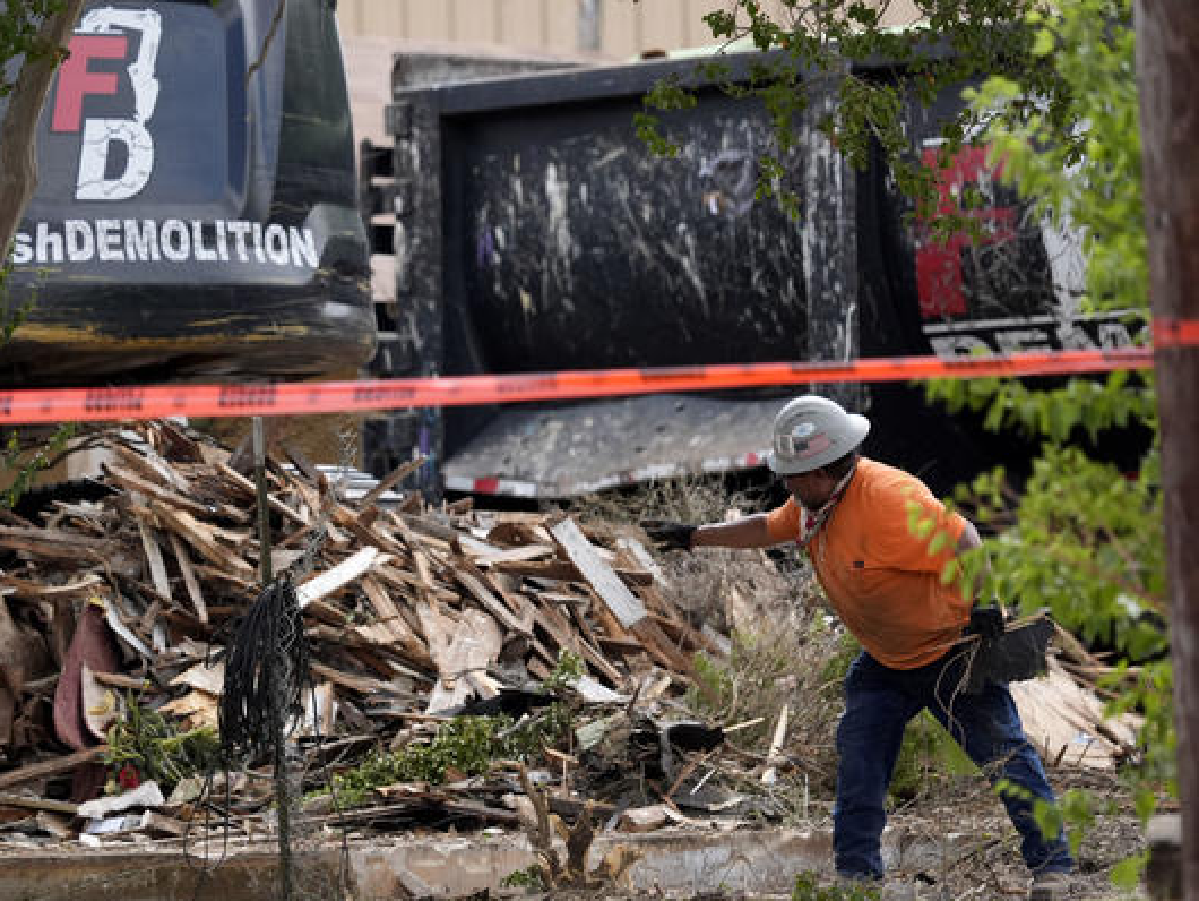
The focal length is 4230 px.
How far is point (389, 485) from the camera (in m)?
20.83
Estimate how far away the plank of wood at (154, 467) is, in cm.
2017.2
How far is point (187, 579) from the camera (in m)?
18.56
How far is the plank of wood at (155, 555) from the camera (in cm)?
1870.3
